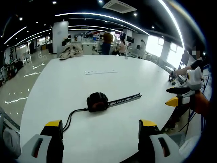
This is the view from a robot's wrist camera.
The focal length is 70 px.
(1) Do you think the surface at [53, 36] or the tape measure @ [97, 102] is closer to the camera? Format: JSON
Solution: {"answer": "tape measure @ [97, 102]"}
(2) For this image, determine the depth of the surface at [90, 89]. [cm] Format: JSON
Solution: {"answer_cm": 41.6}
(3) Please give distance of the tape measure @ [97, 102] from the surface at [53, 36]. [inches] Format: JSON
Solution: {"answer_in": 234.7}
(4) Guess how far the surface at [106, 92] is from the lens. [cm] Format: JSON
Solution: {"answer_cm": 41.5}
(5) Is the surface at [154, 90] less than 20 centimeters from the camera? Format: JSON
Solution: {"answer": false}
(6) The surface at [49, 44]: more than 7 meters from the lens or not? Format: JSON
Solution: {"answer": false}
